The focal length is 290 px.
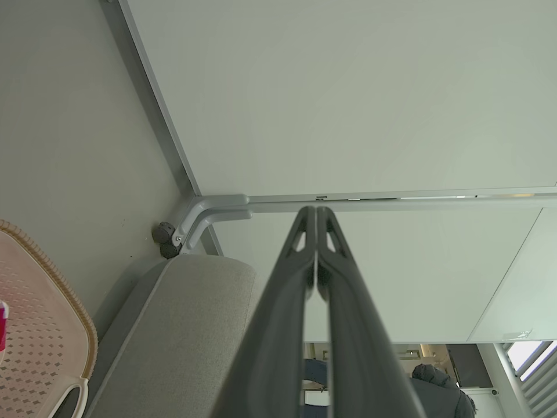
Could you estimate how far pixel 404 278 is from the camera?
1.14m

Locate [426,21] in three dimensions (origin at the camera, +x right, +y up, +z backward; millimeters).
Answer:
(316, 405, -561)

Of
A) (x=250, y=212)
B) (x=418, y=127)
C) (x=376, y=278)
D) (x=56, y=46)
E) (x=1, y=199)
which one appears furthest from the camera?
(x=376, y=278)

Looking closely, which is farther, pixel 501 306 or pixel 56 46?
pixel 501 306

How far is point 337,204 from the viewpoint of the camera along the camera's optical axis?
3.025ft

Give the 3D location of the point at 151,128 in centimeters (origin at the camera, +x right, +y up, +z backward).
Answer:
(-36.3, 23.2, -84.6)

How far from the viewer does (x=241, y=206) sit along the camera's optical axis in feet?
3.25

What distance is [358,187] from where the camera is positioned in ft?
2.88

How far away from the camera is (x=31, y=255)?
377mm

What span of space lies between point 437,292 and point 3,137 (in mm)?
1416

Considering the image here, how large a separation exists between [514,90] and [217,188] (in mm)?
870

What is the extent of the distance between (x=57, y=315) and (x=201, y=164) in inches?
21.75

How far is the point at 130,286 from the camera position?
0.76m

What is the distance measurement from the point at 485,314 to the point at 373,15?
4.513 feet

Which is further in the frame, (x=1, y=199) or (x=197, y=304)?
(x=197, y=304)

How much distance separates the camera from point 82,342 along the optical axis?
455 millimetres

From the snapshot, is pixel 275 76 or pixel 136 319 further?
pixel 275 76

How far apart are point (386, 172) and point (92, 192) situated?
0.75 m

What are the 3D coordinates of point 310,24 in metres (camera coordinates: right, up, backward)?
(0.070, 0.406, -0.605)

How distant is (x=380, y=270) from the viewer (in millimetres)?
1129

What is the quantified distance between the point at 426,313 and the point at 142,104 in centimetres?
141.0

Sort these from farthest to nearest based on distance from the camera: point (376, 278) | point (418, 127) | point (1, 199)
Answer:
1. point (376, 278)
2. point (418, 127)
3. point (1, 199)

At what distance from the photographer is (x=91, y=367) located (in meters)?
0.45
